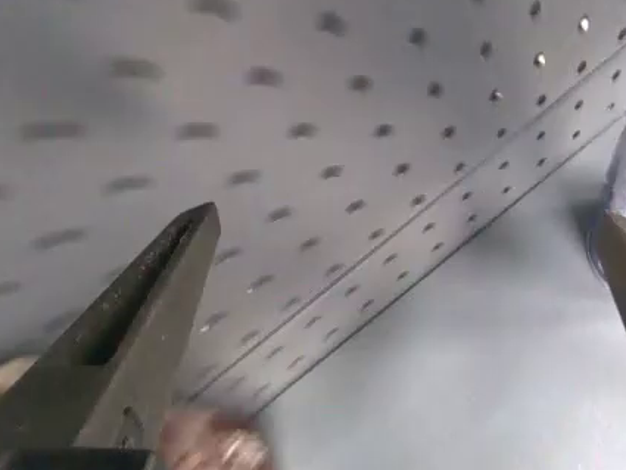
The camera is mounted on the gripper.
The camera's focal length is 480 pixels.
Measured from the camera, the farther of point (379, 8) and point (310, 313) is point (310, 313).
Point (192, 268) is at a depth of 113 millimetres.
The depth gap between point (156, 345) and the farther point (36, 339) is 66 millimetres.
